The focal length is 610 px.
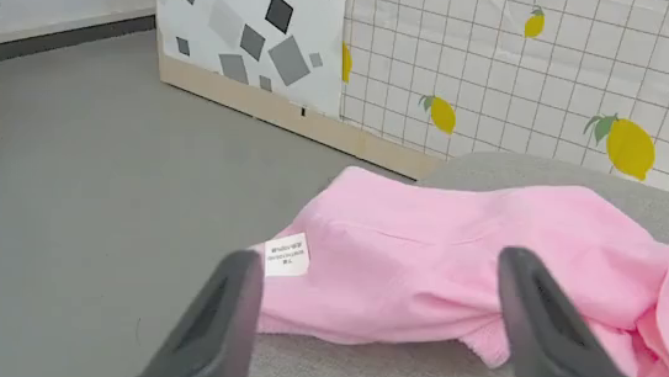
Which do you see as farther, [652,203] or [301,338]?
[652,203]

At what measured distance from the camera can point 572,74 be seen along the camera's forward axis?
92.7 centimetres

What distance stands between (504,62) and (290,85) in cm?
45.6

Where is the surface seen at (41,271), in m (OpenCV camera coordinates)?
(-0.417, 0.118, 0.869)

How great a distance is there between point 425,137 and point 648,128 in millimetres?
376

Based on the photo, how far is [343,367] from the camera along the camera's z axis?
28.9cm

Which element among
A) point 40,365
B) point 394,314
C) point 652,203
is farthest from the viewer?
point 40,365

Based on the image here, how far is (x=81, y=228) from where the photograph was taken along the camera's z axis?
967mm

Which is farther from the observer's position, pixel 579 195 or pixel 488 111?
pixel 488 111

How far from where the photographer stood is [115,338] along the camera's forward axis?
0.769 metres

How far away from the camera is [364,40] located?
112.2 cm

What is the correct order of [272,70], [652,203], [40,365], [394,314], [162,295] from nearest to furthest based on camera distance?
[394,314] → [652,203] → [40,365] → [162,295] → [272,70]

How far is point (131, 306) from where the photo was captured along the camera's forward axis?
2.693 ft

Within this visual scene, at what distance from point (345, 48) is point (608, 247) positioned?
2.960 ft

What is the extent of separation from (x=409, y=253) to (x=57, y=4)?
5.293 ft

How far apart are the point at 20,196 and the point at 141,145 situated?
257mm

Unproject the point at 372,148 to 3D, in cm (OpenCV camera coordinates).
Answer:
(7.3, -7.8, 119.7)

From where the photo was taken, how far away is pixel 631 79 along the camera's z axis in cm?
88.0

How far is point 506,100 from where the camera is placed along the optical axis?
1003mm

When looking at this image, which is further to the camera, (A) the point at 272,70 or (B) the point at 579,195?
(A) the point at 272,70

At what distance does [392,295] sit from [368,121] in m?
0.914

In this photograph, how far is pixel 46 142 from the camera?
1204mm

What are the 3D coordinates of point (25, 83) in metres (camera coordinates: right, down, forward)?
(-0.720, -0.245, 1.449)
